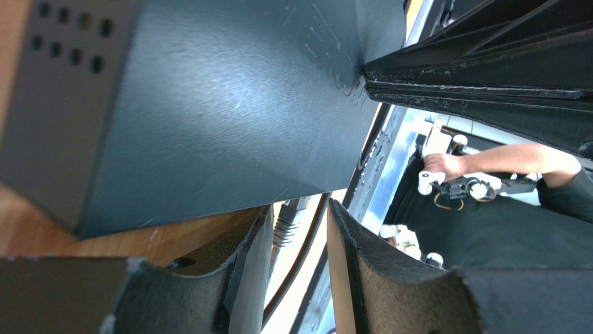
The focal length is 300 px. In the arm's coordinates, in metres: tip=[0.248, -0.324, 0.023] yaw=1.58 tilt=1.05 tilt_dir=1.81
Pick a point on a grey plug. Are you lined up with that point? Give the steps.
Grey plug: pixel (288, 224)
Where the gripper would land if lowered straight down: (299, 208)
Offset right in the picture: about -0.006 m
Offset up in the picture: about -0.008 m
Picture right, in the arm's axes = (cos(yaw), sin(yaw)) = (cos(1.58), sin(1.58)) = (-0.009, 1.000)
Picture up, in the arm's axes = (-sin(yaw), cos(yaw)) = (-1.000, -0.009)
Move = offset right * picture right + offset up * picture up = -0.006 * (-0.009, 1.000) + (-0.008) * (-1.000, -0.009) = (0.008, -0.006) m
Target = tip + move = (0.248, -0.324) + (0.008, -0.006) = (0.256, -0.330) m
Length of the move = sqrt(0.008^2 + (-0.006)^2) = 0.010 m
Lined up (within 0.02 m)? 0.010 < 0.02, so yes
